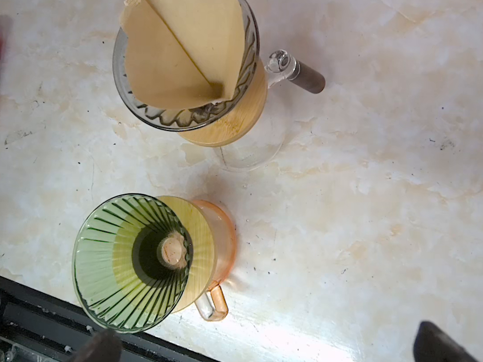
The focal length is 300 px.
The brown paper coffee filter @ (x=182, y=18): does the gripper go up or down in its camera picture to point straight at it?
In the wrist camera frame, the gripper points at the brown paper coffee filter @ (x=182, y=18) by going up.
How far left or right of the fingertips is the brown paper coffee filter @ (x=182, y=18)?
The left-right offset of the brown paper coffee filter @ (x=182, y=18) with respect to the end effector is 6.1 centimetres to the left.
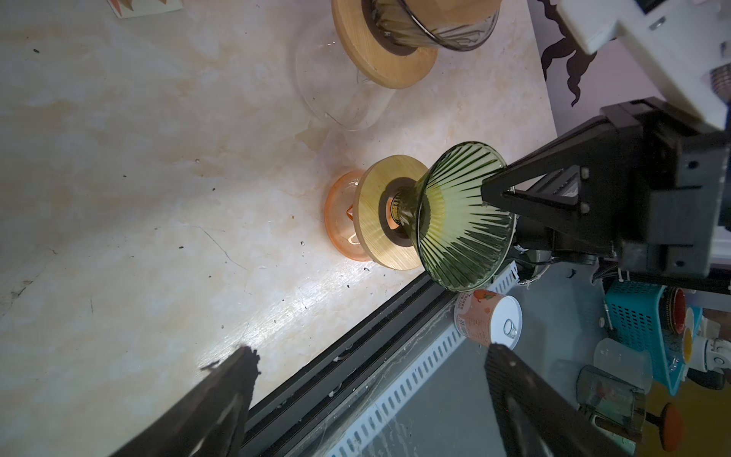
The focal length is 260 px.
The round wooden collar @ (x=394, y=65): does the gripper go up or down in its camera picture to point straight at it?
In the wrist camera frame, the gripper points at the round wooden collar @ (x=394, y=65) by going up.
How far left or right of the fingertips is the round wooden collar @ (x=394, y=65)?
The left-right offset of the round wooden collar @ (x=394, y=65) with respect to the end effector is 2.3 centimetres to the right.
